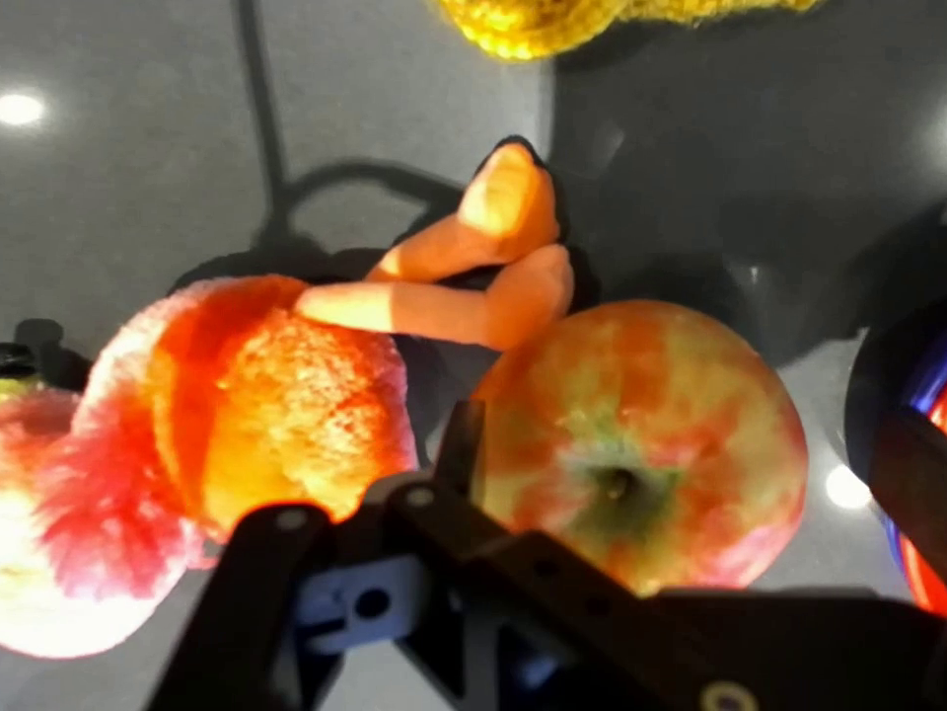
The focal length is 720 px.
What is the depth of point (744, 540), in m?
0.164
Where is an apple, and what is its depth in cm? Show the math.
Location: (643, 450)
Endpoints: (494, 364), (799, 519)
Size in the image = √((799 − 494)² + (519 − 364)²) = 342 px
Physical size ≈ 8.2 cm
Depth = focal length × physical size / size in the image = 720 × 8.2 / 342 = 17.3 cm
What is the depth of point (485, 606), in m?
0.090
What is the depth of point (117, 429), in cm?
19.2
